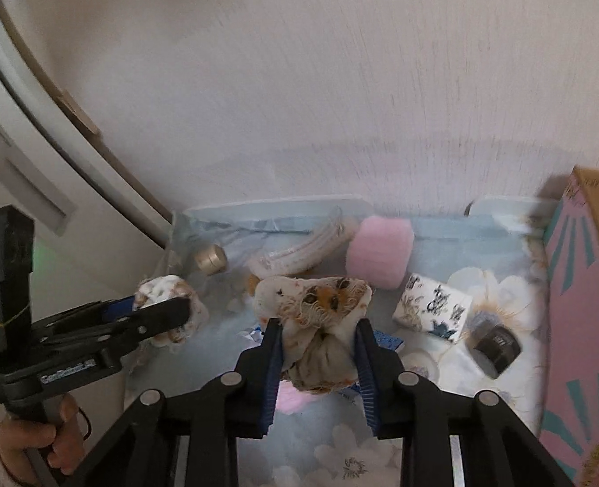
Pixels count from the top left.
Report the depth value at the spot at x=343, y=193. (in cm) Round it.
26 cm
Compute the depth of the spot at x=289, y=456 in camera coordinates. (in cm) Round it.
18 cm
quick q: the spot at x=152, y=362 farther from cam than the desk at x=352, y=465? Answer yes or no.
yes
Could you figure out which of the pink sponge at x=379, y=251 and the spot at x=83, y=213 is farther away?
the spot at x=83, y=213
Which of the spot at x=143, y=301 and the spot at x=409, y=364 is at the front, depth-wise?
the spot at x=143, y=301
